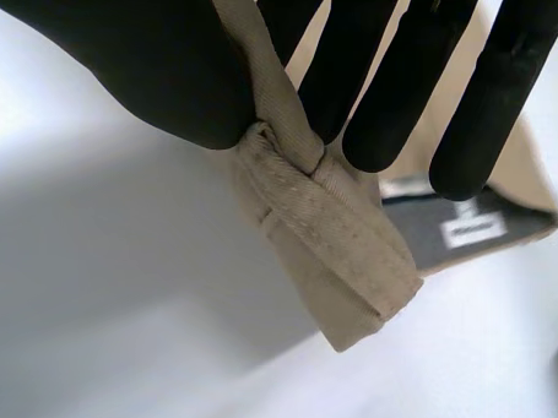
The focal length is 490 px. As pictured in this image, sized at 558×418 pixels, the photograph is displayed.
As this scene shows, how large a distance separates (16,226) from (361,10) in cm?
14.0

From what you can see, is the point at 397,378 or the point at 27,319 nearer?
the point at 27,319

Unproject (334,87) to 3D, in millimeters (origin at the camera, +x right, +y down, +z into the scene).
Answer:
(15, -34, 132)

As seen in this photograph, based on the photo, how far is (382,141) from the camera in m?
0.128

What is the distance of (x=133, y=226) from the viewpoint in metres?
0.199

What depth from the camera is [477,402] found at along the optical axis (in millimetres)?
272

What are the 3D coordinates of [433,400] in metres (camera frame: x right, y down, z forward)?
(0.082, 0.101, 0.255)

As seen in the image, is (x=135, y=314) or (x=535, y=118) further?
(x=535, y=118)

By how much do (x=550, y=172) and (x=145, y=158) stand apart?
357 millimetres

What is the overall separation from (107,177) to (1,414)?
8.9 centimetres

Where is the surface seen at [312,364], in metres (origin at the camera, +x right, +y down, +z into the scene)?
(0.015, 0.070, 0.222)

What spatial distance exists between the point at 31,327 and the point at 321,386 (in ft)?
0.400

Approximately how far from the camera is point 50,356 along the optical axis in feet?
0.559

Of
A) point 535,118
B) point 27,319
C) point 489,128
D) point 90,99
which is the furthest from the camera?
point 535,118

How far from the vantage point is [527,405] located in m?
0.295

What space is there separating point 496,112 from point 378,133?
30mm

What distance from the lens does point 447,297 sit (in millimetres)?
285

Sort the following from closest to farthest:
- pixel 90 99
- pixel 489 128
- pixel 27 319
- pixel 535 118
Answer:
pixel 489 128 → pixel 27 319 → pixel 90 99 → pixel 535 118

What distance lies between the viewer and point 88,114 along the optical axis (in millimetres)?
204

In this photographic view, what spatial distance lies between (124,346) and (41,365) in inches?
1.07

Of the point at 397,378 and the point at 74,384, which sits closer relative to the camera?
the point at 74,384

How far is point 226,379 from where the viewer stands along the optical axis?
19.9 cm

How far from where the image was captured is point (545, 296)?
1.124 ft
